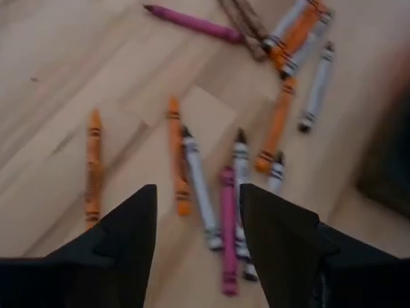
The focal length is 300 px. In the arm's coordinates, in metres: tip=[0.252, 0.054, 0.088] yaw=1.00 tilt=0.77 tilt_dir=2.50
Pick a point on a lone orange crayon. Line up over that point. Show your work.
Lone orange crayon: at (93, 166)
Where the gripper would land: (182, 234)
Error right in the picture ≈ -0.063 m
Error up in the picture ≈ 0.046 m
Picture right, in the arm's axes = (cos(yaw), sin(yaw)) = (cos(1.00), sin(1.00)) = (0.540, 0.841)
Picture up, in the arm's axes = (-sin(yaw), cos(yaw)) = (-0.841, 0.540)
Move = error right * picture right + error up * picture up = -0.063 * (0.540, 0.841) + 0.046 * (-0.841, 0.540) = (-0.073, -0.028) m
Target = tip + move = (0.252, 0.054) + (-0.073, -0.028) = (0.179, 0.026) m
Distance to move = sqrt((-0.073)^2 + (-0.028)^2) = 0.078 m
Already lined up (within 0.02 m)? 0.078 >= 0.02, so no
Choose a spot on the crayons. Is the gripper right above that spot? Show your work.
Crayons: at (229, 219)
Where the gripper would land: (182, 234)
Error right in the picture ≈ 0.031 m
Error up in the picture ≈ 0.009 m
Picture right, in the arm's axes = (cos(yaw), sin(yaw)) = (cos(1.00), sin(1.00)) = (0.540, 0.841)
Picture up, in the arm's axes = (-sin(yaw), cos(yaw)) = (-0.841, 0.540)
Move = error right * picture right + error up * picture up = 0.031 * (0.540, 0.841) + 0.009 * (-0.841, 0.540) = (0.009, 0.031) m
Target = tip + move = (0.252, 0.054) + (0.009, 0.031) = (0.261, 0.085) m
Distance to move = sqrt(0.009^2 + 0.031^2) = 0.032 m
Lined up (within 0.02 m)? 0.032 >= 0.02, so no
